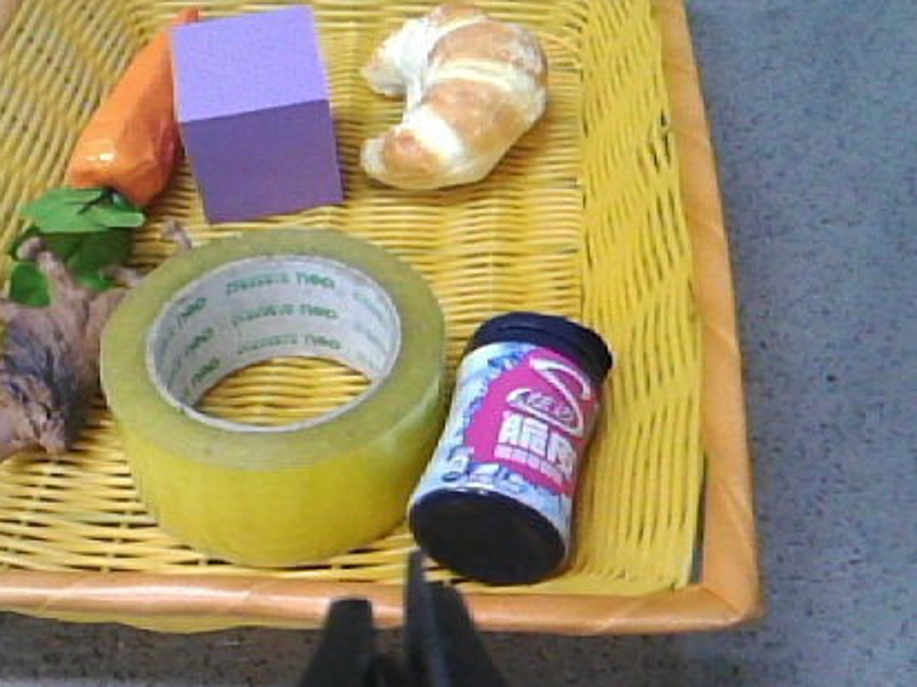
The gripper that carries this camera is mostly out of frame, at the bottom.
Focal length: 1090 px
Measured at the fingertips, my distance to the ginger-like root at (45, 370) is 28.0 cm.
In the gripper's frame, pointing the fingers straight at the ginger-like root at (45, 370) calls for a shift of 11.7 cm left and 5.6 cm down.
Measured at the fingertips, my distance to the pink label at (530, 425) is 21.5 cm.
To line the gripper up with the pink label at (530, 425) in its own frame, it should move 4.1 cm right and 5.7 cm down.
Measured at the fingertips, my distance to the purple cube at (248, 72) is 36.2 cm.
